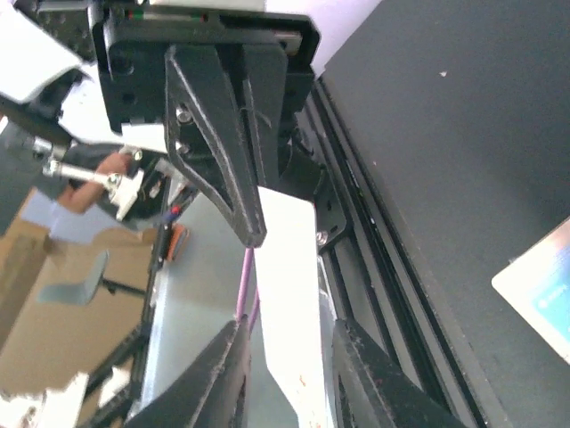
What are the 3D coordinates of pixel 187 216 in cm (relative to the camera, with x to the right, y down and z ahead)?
(-22.4, 0.3, 83.4)

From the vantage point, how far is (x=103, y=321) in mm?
2356

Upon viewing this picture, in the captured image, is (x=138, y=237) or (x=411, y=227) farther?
(x=138, y=237)

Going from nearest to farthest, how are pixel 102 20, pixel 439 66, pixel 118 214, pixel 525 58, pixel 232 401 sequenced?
pixel 232 401, pixel 102 20, pixel 525 58, pixel 439 66, pixel 118 214

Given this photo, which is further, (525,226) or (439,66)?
(439,66)

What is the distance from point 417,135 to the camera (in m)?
0.356

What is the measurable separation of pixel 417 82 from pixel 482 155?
0.143 meters

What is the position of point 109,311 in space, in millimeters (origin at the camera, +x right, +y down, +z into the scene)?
(-1183, 666, 2389)

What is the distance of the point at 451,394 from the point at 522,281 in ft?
0.290

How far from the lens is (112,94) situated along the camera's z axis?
15.3 cm

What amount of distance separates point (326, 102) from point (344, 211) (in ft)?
0.760

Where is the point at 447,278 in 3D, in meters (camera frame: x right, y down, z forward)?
(0.128, 0.049, 0.268)

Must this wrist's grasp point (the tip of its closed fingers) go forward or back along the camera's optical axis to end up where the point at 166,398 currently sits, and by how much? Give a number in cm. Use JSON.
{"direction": "back", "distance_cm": 3.9}

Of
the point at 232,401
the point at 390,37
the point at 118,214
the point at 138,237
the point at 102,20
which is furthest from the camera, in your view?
the point at 138,237

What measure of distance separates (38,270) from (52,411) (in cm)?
202.6

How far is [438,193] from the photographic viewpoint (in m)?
0.306

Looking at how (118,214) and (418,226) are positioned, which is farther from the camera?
(118,214)

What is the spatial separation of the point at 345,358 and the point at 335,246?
1.008 feet

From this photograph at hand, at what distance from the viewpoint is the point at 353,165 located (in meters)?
0.420

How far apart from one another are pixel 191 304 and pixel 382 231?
39.8 centimetres

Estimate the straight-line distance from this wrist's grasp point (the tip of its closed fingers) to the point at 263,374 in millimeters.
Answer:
323

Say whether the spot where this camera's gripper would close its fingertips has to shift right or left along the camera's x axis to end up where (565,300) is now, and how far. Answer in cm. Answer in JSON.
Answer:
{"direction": "right", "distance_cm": 16.1}

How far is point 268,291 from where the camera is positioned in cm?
13.6

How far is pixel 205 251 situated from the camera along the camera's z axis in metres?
0.655

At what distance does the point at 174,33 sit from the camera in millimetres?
134

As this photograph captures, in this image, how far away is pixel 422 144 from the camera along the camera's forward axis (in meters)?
0.345

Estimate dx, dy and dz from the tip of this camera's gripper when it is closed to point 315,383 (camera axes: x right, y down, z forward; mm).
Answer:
(8, 21, 16)
